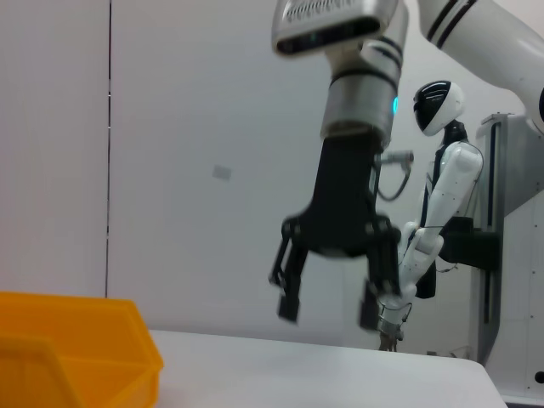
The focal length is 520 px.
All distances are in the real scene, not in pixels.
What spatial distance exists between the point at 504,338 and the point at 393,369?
1352 millimetres

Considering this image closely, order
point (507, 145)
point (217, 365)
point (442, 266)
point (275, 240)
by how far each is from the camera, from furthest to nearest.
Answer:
point (442, 266)
point (507, 145)
point (275, 240)
point (217, 365)

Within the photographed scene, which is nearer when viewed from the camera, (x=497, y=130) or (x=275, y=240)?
(x=275, y=240)

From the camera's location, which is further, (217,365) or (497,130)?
(497,130)

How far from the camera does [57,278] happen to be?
0.761 m

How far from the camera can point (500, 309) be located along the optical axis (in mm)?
1836

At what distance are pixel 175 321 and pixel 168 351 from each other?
120 millimetres

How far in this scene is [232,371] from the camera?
2.182ft

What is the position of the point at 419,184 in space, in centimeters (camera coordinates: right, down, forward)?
(70.1, -9.8, 238.3)

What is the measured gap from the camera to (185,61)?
854mm

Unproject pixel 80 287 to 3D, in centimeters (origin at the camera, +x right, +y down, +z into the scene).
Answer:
(-29.3, 12.9, 82.4)

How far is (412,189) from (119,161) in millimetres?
1763

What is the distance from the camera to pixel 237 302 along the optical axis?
840 mm

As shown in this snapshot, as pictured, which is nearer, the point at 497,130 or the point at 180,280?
the point at 180,280

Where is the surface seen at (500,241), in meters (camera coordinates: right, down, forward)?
(0.825, 0.126, 1.845)

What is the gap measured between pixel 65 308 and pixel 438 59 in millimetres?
2212

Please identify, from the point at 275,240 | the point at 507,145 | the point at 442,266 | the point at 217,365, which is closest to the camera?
the point at 217,365

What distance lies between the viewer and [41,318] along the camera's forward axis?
52.5 cm

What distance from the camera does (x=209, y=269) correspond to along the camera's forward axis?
33.42 inches

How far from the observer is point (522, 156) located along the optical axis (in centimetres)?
181.7

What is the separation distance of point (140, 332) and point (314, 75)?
494 millimetres

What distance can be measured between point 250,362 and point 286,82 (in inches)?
16.91

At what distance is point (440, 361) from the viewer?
715 mm
